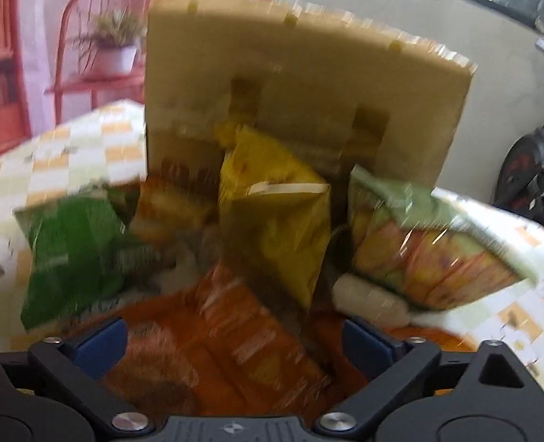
Q1. Is the snack bags near <274, 227> set back farther from the camera than the orange packet near <249, 345>?
A1. Yes

Q2. Give the depth of point <479, 118> relative to the camera. Use cm. Number only.
A2. 135.6

Q3. How far back from the lens is point <63, 256>, in cm? Number only.
A3. 20.1

Q4. Point <238, 115> closer than 50 centimetres to the lens?
A4. Yes

